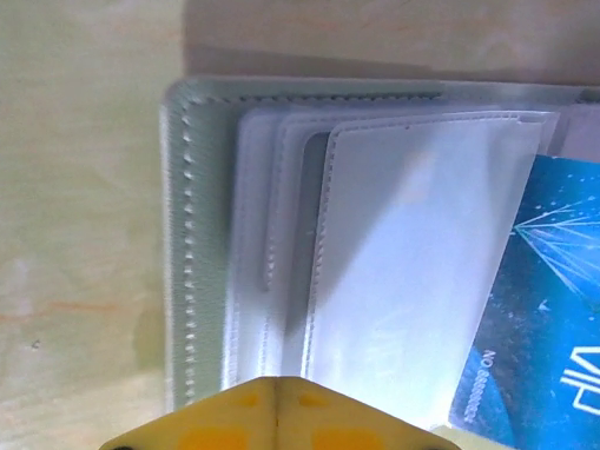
What's the range from the camera to the spot at (231, 124)? Measure in inches. It's about 3.2 inches away.
Find the distance between the grey-teal card holder at (196, 240) and the camera. Measure in inches. Roughly 3.4 inches from the viewpoint.
What's the depth of the spot at (48, 133) in this frame? Measure in inches. 2.7 inches from the camera.
So how much further back is the spot at (407, 332) than the spot at (383, 70), then? Measure in inches. It's 1.1 inches farther away.
Estimate the camera's range to the spot at (191, 53). Measure in inches. Its depth is about 2.9 inches.
Compute the depth of the spot at (250, 12) in camera coordinates. Measure in inches. The depth is 3.0 inches.
What's the camera depth reading for the spot at (211, 422)? Measure in inches. Somewhere near 2.8 inches.
